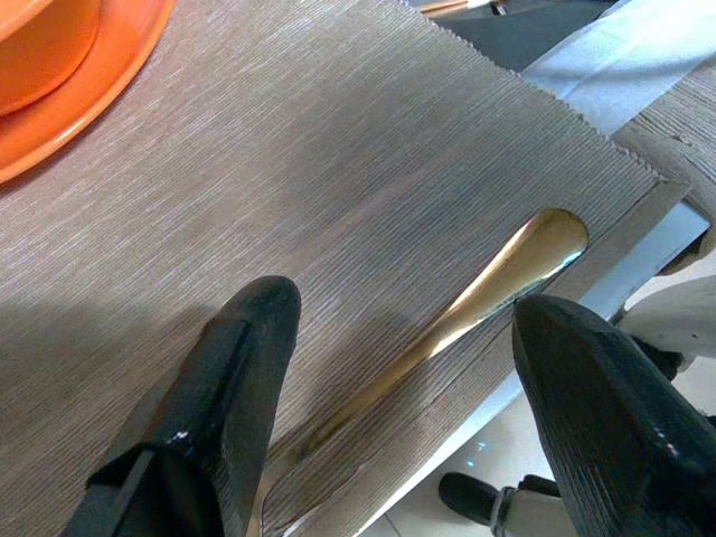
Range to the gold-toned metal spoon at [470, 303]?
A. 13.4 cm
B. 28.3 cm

A.

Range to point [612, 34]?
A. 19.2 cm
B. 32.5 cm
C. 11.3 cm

A.

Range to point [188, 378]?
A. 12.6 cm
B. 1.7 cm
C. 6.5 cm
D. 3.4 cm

C.

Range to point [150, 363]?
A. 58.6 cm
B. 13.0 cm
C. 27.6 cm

B.

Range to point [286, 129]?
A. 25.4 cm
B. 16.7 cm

B.

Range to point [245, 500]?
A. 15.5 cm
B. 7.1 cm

B.

